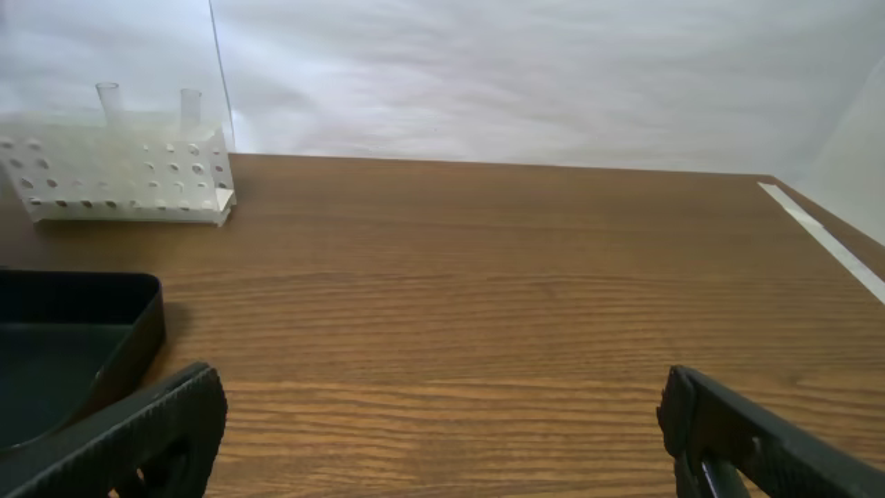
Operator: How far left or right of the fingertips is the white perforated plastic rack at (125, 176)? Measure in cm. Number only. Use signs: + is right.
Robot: -31.1
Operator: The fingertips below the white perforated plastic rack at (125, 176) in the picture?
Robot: yes
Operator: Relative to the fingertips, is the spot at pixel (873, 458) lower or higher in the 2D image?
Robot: lower
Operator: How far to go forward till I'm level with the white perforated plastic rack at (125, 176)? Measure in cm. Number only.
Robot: 29.5
